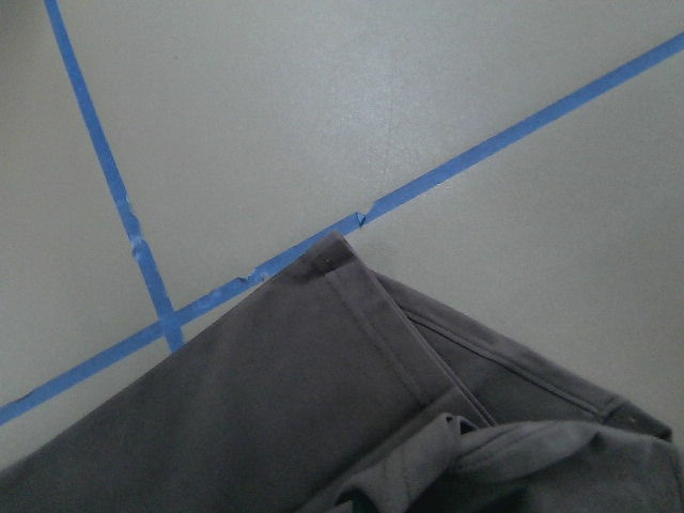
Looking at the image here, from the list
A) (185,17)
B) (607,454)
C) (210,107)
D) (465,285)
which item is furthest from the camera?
(185,17)

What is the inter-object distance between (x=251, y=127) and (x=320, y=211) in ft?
0.27

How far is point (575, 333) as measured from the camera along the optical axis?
0.809 ft

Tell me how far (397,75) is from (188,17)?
17.4cm

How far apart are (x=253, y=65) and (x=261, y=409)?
0.23 meters

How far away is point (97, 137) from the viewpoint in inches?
13.71

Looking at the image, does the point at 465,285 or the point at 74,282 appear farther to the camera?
the point at 74,282

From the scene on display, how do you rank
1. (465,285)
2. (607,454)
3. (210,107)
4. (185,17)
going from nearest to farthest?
(607,454) < (465,285) < (210,107) < (185,17)

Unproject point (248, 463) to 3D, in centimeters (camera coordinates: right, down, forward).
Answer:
(-4.8, 10.5, 24.9)

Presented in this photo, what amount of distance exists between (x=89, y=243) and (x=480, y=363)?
249 mm

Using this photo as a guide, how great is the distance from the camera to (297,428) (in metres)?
0.25

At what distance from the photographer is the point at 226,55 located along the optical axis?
0.36 metres

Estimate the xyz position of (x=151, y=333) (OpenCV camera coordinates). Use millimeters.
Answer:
(-111, 46, 285)

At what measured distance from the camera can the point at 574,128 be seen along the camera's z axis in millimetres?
288

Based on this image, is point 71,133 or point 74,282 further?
point 71,133

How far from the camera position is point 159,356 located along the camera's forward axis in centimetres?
28.0

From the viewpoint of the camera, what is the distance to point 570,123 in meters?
0.29

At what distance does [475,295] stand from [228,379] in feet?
0.46

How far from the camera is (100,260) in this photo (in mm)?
310

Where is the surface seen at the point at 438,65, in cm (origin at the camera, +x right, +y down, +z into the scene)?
(6.2, -12.3, 32.1)

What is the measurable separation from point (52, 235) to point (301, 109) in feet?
0.60

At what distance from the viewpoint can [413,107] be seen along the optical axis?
31.3 cm

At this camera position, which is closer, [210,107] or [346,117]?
[346,117]
